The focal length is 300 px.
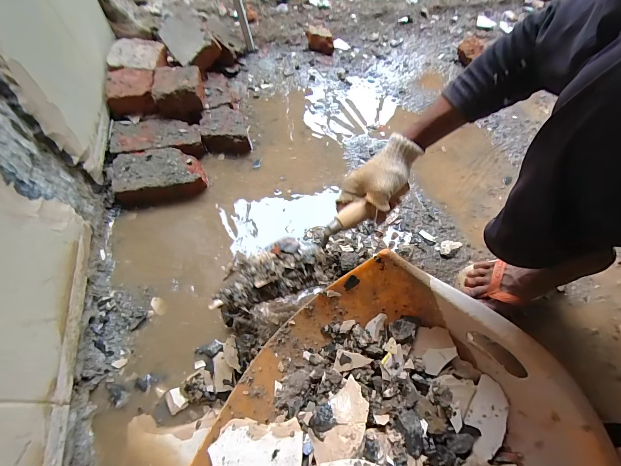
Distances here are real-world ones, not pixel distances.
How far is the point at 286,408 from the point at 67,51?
0.728 metres

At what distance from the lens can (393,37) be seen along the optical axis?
99.4 centimetres

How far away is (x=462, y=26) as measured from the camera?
101.8 centimetres

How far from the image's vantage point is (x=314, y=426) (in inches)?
13.37

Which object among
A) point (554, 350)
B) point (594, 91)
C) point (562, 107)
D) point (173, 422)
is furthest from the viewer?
point (554, 350)

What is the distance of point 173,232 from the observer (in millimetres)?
604

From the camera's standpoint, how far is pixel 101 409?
0.444 m

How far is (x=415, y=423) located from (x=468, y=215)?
0.446 m

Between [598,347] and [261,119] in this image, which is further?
[261,119]

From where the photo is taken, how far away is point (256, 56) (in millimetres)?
903

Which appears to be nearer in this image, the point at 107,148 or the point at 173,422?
the point at 173,422

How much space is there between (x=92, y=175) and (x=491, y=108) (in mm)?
694

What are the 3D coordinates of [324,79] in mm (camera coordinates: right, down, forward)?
(40, -454, 875)

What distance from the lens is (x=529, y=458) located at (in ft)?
1.250

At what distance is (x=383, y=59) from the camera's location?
0.924 m

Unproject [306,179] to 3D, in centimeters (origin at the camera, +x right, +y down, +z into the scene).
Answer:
(-1.0, -12.6, 69.4)

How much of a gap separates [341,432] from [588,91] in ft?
1.215

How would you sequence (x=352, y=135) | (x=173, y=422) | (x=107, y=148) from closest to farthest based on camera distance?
(x=173, y=422), (x=107, y=148), (x=352, y=135)

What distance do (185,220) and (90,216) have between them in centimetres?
16.4

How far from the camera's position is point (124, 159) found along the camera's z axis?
62.6 centimetres

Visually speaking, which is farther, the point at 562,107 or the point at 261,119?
the point at 261,119

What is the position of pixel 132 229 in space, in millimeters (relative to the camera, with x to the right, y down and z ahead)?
(-365, -7, 606)

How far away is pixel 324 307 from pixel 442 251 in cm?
31.5
